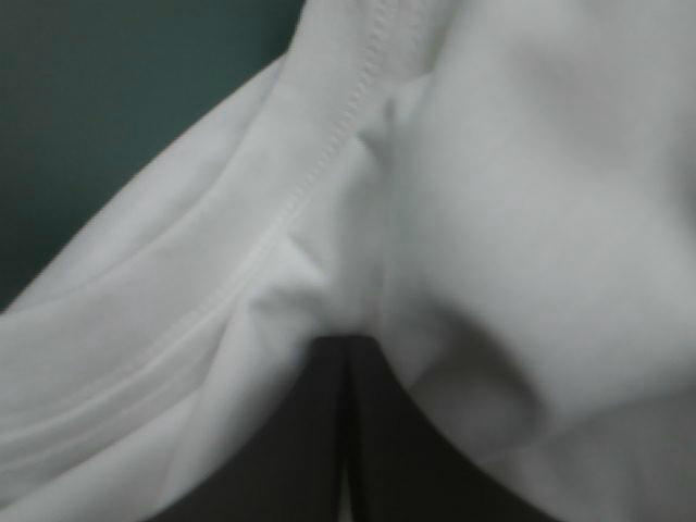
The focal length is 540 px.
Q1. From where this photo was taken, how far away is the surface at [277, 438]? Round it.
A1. about 8 centimeters

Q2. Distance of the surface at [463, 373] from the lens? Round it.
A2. about 12 centimeters

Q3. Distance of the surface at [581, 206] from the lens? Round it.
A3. about 13 centimeters

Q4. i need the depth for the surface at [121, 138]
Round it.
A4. about 11 centimeters

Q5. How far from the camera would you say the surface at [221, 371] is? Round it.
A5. about 11 centimeters

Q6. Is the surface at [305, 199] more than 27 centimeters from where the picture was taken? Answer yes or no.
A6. no

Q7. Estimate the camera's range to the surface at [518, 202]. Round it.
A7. about 12 centimeters

